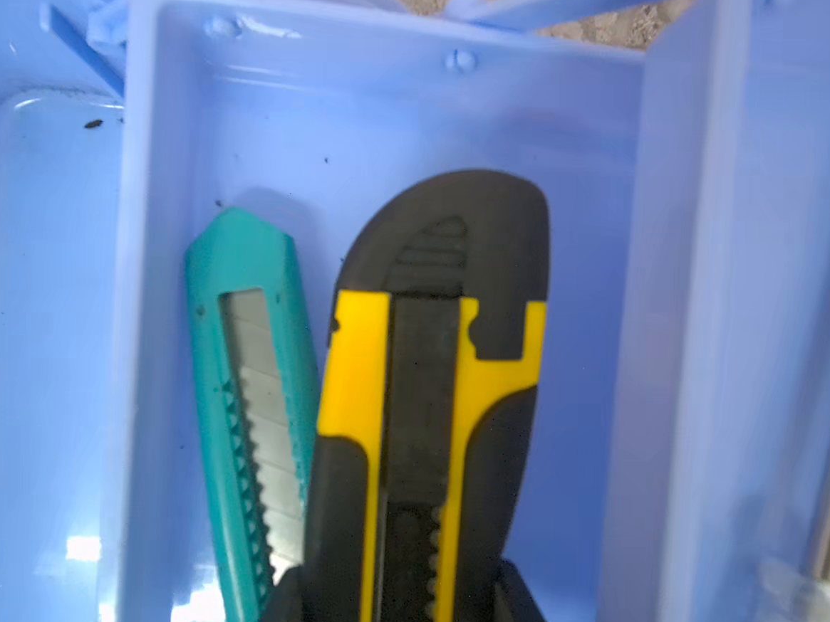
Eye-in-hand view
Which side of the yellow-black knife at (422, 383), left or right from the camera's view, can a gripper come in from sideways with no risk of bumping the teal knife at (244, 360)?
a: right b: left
a
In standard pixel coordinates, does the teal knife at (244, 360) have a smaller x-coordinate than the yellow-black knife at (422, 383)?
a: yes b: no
a
